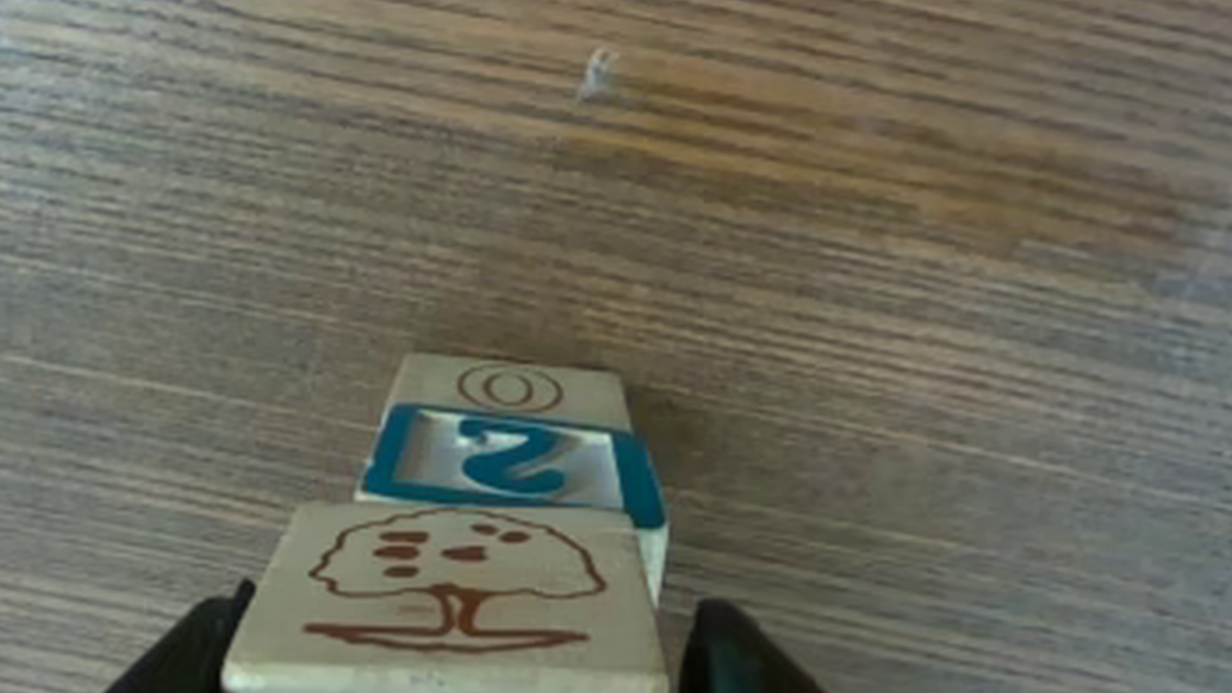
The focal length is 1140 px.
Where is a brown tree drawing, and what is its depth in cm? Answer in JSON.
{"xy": [467, 558], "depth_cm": 9.3}
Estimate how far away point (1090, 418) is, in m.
0.161
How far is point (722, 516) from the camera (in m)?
0.166
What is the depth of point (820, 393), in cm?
16.3
